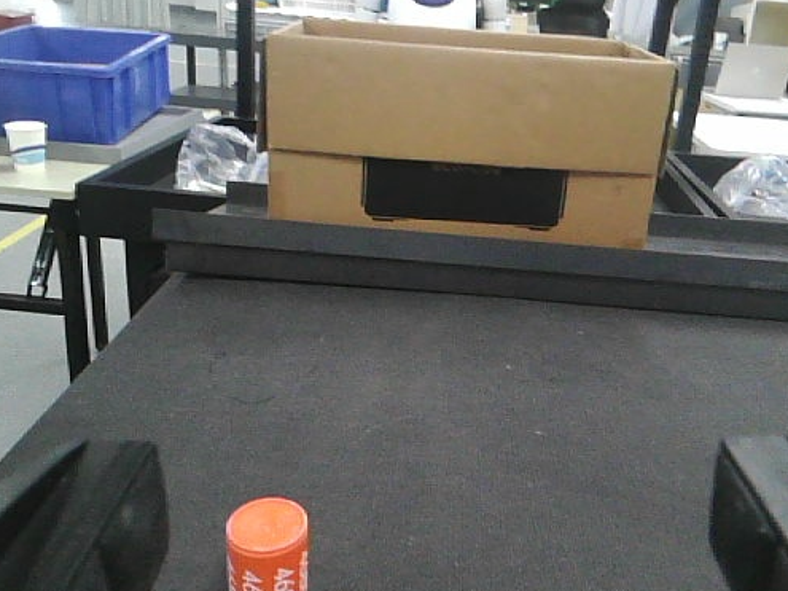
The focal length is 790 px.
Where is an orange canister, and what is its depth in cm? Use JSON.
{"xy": [268, 528], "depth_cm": 44.6}
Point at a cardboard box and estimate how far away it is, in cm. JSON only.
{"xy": [363, 96], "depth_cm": 87.9}
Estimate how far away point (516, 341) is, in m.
0.854
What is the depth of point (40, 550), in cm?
8.5
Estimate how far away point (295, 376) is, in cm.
75.6
